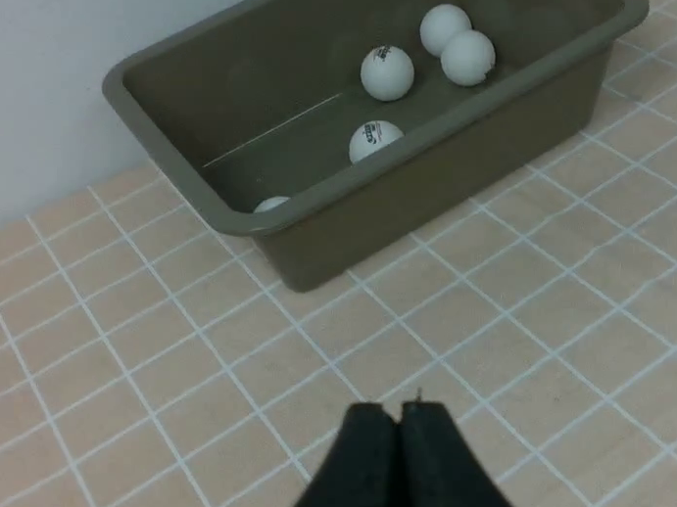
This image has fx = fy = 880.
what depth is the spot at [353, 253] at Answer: ~540 mm
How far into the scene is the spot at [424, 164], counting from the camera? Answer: ~511 mm
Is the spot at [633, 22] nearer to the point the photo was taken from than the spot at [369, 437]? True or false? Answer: false
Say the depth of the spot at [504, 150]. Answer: ~556 mm
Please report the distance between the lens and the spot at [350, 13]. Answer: ~668 mm
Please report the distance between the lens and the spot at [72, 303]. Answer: ~583 mm
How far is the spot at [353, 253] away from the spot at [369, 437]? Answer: ~438 mm
